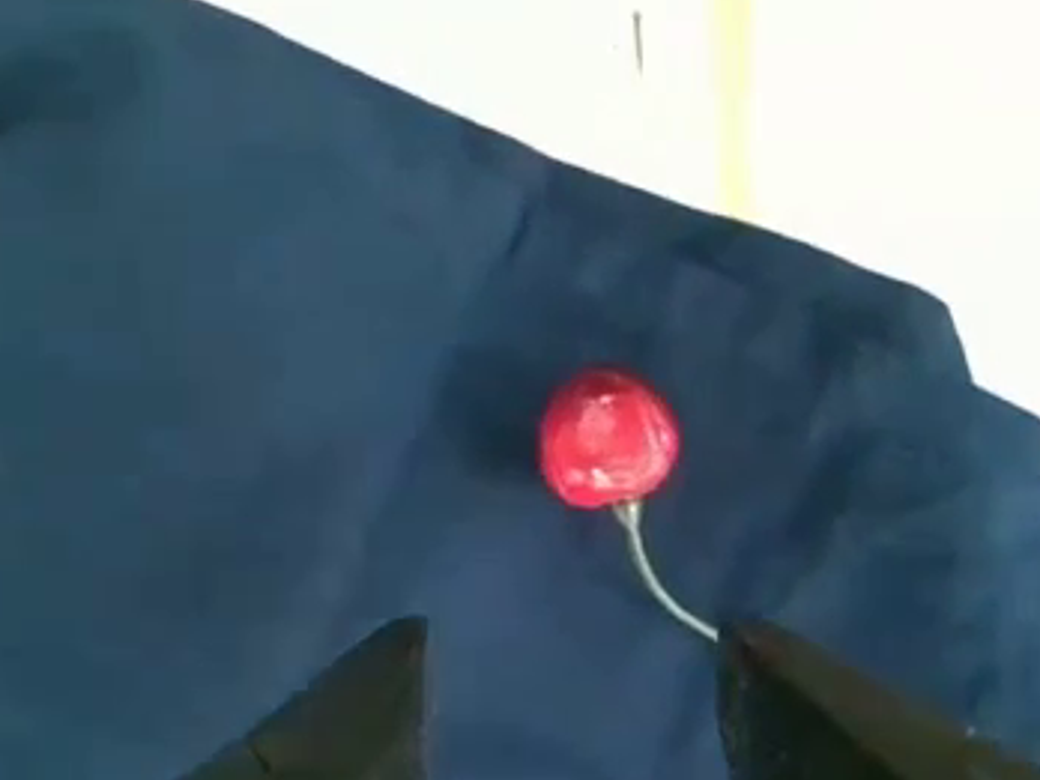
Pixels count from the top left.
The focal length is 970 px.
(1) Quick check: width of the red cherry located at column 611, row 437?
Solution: approx. 2.1 cm
